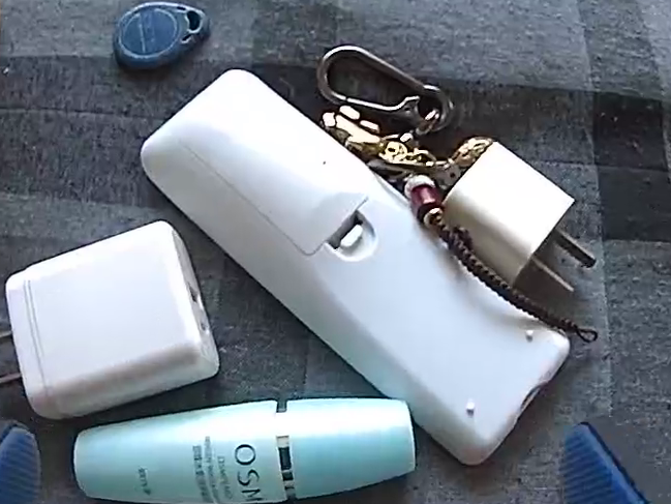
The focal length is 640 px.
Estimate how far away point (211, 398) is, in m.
0.170
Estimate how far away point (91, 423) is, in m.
0.166
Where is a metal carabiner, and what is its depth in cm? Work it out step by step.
Pixel: (427, 109)
Edges: (319, 64), (450, 120)
Size in pixels = √((450 - 319)² + (120 - 64)²) = 142 px
Real size ≈ 4.7 cm
Depth = focal length × real size / size in pixels = 640 × 4.7 / 142 = 21.2 cm
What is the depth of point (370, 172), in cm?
18.3
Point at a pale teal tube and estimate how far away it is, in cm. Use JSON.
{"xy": [261, 450], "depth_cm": 14.7}
